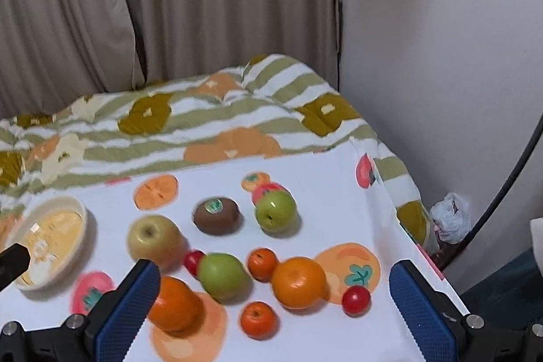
How far should the jaws open to grab the kiwi? A rough figure will do.
=> about 0.07 metres
How far into the scene is the striped quilt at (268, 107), counting from the camera? A rough figure will do.
=> about 0.90 metres
